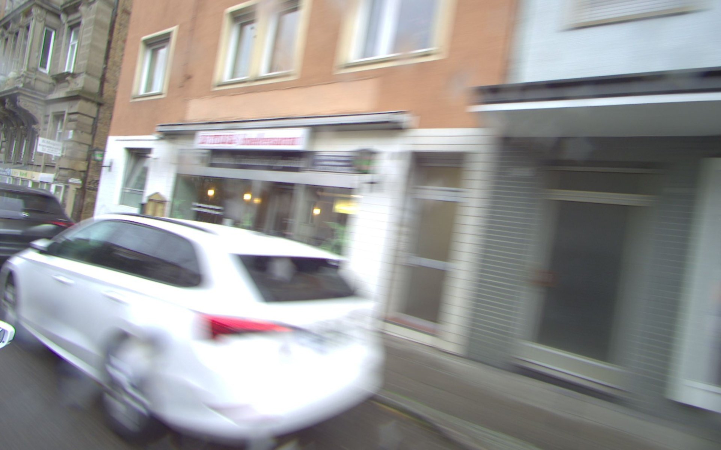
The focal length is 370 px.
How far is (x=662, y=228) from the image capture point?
13.2 ft

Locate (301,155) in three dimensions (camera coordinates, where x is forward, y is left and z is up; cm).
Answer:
(715, 118, 148)

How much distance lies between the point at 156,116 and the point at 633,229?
11357 millimetres

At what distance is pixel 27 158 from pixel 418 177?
19008 mm

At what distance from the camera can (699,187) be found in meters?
3.87

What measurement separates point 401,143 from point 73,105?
47.1 feet

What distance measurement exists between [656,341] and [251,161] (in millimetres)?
7272

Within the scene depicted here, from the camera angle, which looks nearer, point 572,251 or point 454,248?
point 572,251

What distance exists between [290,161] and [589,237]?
17.1ft

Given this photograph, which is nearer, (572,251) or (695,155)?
(695,155)

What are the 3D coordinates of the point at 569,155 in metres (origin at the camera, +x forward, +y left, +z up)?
(4.54, -2.54, 0.95)

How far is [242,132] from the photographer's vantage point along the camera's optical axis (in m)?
7.78

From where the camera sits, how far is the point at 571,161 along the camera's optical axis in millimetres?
4738

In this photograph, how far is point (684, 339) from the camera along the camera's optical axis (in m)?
3.81

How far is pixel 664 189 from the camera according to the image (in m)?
4.03

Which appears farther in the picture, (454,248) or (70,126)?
(70,126)

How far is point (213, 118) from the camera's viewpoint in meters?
8.97

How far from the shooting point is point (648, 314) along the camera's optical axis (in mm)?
4002

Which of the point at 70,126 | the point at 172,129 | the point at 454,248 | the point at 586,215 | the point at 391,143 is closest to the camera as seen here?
the point at 586,215

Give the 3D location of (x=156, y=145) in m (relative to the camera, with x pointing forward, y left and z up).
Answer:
(10.27, 5.71, 2.40)

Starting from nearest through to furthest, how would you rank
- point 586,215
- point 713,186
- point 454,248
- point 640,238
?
point 713,186, point 640,238, point 586,215, point 454,248

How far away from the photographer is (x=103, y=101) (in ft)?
46.6

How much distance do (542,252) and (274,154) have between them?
526cm
